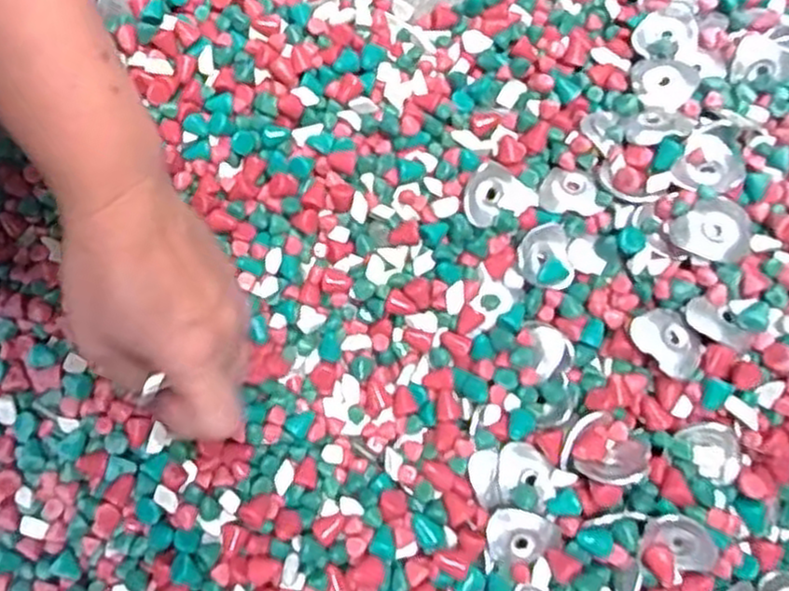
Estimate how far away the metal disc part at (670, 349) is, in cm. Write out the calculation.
Endpoints: (633, 318), (695, 374)
True size ≈ 4.2 cm
Size in the image = √((695 - 633)² + (374 - 318)²) = 84 px
Focal length ≈ 750 px
Depth = focal length · true size / size in the image = 750 · 4.2 / 84 = 37.5 cm
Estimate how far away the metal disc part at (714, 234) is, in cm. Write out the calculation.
Endpoints: (667, 232), (751, 232)
True size ≈ 4.4 cm
Size in the image = 751 - 667 = 84 px
Depth = focal length · true size / size in the image = 750 · 4.4 / 84 = 39.3 cm
